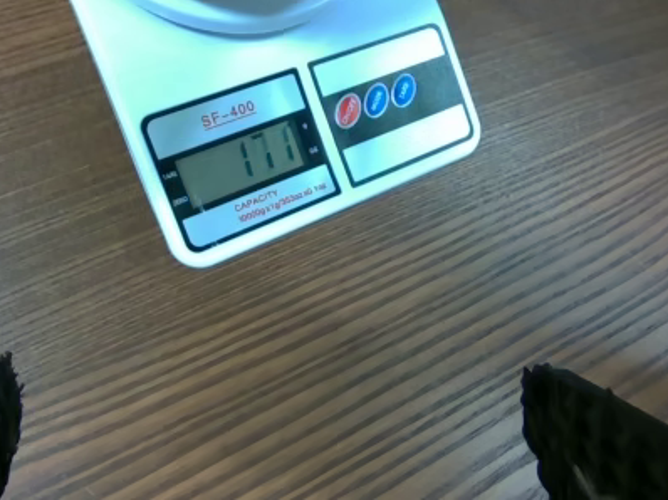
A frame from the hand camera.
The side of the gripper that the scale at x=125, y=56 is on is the left.
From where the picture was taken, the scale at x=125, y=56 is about 0.20 meters away.
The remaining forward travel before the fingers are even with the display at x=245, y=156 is 0.13 meters.
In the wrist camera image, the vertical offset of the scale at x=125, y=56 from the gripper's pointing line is 0.03 meters up.
